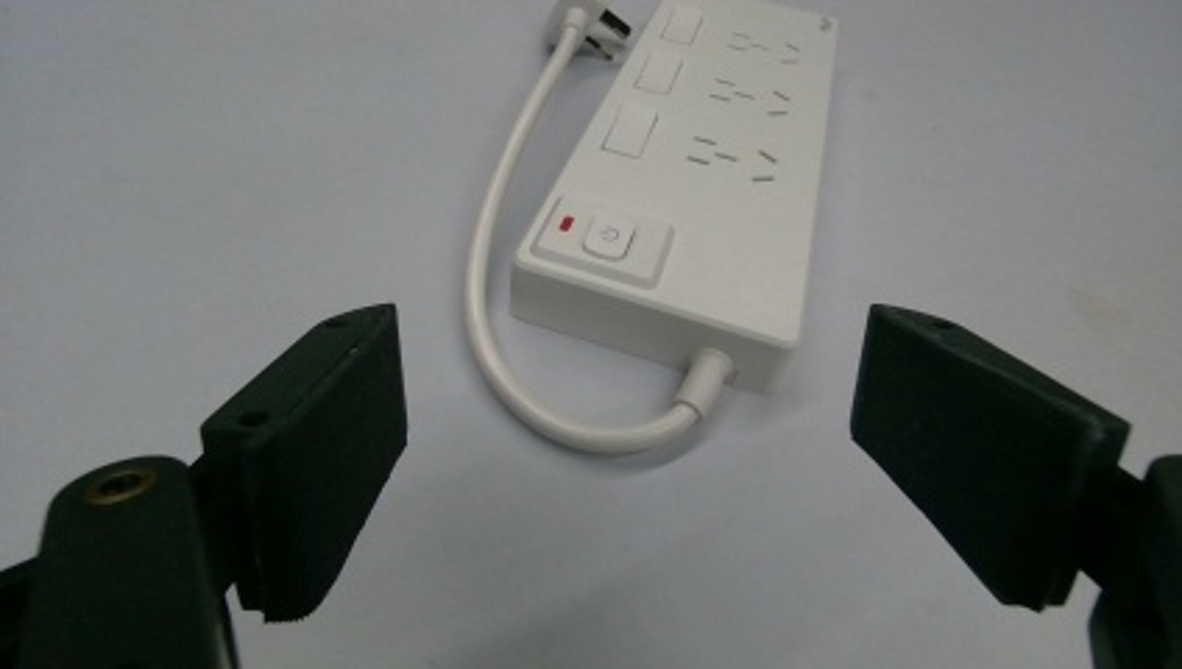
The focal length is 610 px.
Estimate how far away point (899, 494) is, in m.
0.17
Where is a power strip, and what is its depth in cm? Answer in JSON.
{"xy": [667, 246], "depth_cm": 18.3}
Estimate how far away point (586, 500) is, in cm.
15.9
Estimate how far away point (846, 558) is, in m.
0.16
